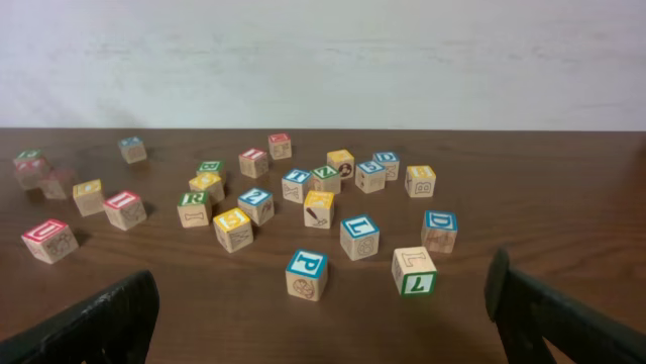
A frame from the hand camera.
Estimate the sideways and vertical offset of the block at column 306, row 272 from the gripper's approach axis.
left: 13 mm and down: 117 mm
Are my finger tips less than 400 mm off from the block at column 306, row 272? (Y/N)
Y
